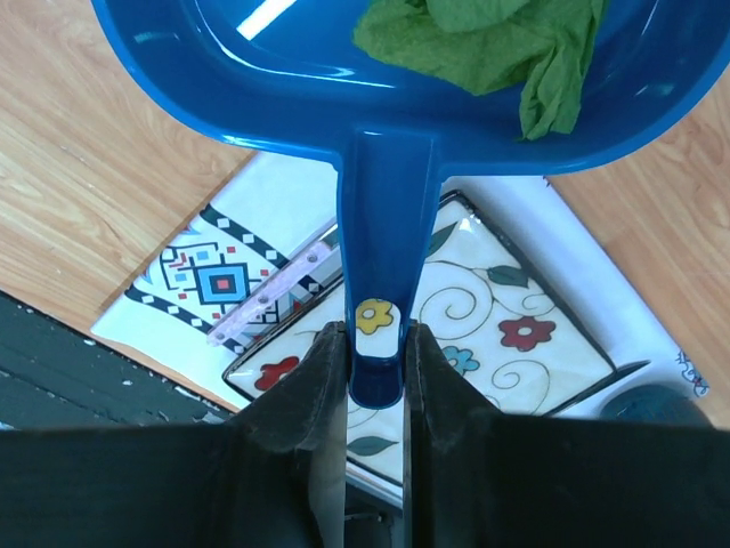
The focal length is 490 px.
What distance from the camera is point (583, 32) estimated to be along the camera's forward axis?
0.095 meters

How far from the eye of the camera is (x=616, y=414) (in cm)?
40.9

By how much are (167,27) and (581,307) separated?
325 mm

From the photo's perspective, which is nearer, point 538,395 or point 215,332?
point 215,332

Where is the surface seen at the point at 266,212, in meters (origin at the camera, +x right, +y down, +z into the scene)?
(-0.058, -0.036, 0.292)

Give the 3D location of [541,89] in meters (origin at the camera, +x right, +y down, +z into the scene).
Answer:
(0.036, -0.038, 0.099)

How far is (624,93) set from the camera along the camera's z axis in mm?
98

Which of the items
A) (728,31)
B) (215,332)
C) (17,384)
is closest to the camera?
(728,31)

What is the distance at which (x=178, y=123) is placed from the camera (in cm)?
26.6

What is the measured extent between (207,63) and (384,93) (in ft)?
0.125

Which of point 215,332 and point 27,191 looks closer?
point 27,191

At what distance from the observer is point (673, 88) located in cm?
8.7

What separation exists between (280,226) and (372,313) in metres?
0.191

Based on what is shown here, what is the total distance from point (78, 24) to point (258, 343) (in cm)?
20.6

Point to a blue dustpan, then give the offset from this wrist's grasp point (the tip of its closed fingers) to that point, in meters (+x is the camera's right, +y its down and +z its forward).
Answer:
[397, 102], offset (0.010, -0.055, -0.042)

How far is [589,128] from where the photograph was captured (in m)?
0.098

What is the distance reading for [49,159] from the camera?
0.272 meters

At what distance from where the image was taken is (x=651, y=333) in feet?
1.209

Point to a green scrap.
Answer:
(488,34)
